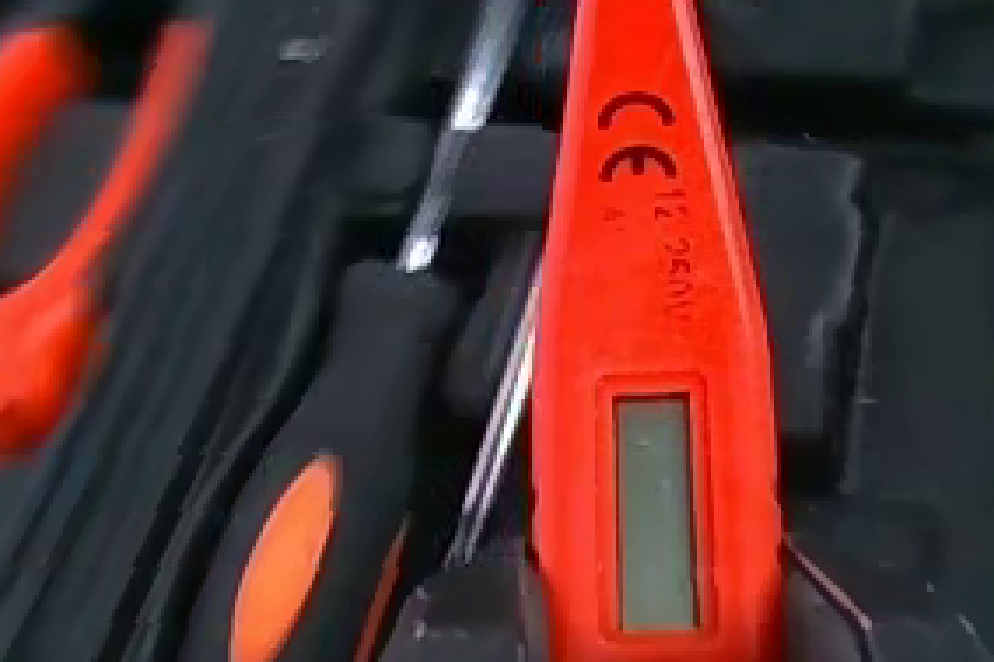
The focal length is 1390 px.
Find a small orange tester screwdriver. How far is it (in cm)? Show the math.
Pixel: (652, 513)
Edges: (533, 465), (775, 454)
Size in pixels = √((775 − 533)² + (465 − 454)²) = 242 px
True size ≈ 1.6 cm
Depth = focal length × true size / size in pixels = 1390 × 1.6 / 242 = 9.2 cm
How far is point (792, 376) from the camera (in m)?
0.189
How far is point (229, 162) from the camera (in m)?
0.217
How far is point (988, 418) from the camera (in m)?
0.196
